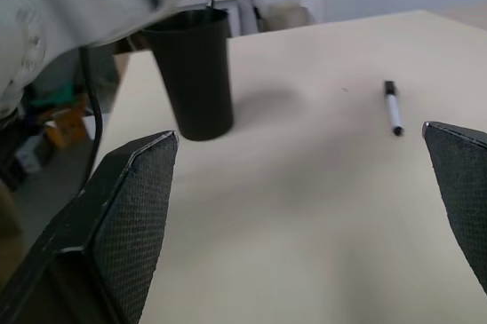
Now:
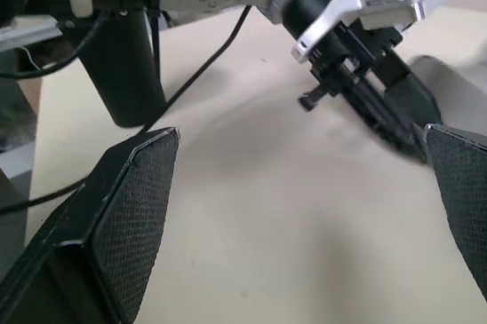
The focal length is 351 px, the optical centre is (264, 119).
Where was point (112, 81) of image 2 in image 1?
[185, 88]
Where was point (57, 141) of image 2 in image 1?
[125, 134]
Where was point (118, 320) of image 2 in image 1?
on the gripper
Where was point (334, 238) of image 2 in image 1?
out of view
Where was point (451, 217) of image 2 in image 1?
on the gripper
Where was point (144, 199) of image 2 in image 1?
on the gripper
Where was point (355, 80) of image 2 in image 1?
hidden
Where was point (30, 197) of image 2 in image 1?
hidden
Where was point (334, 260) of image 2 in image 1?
out of view
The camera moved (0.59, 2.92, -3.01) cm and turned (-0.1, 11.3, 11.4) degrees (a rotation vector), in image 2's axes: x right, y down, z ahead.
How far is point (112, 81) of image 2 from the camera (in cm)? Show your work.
Match in image 1: (185, 88)
Lens distortion: small
With the camera's turn undone = (185, 88) rotated by (0.1, -11.3, -11.4) degrees = (103, 110)
Shift in y = 110 - 81 = 29 px
Pixels from centre = 110 - 119 = -9 px
Depth = (focal length * move down - pixels from centre * move ahead) / shift = (351 * 2.92 - (-9) * (-3.01)) / 29 = (1024.92 - 27.09) / 29 = 997.83 / 29 = 34.4 cm
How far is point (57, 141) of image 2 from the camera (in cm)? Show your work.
Match in image 1: (125, 134)
Lens distortion: small
With the camera's turn undone = (125, 134) rotated by (0.1, -11.3, -11.4) degrees = (44, 172)
Shift in y = 172 - 141 = 31 px
Pixels from centre = 172 - 119 = 53 px
Depth = (focal length * move down - pixels from centre * move ahead) / shift = (351 * 2.92 - 53 * (-3.01)) / 31 = (1024.92 - (-159.53)) / 31 = 1184.45 / 31 = 38.2 cm
